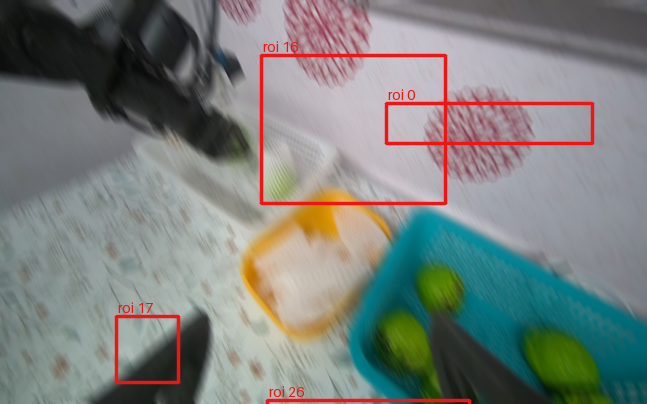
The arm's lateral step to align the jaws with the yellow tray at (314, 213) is 0.016 meters to the left.
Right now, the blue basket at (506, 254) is 0.366 meters from the gripper tips.
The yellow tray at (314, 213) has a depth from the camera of 0.462 meters.
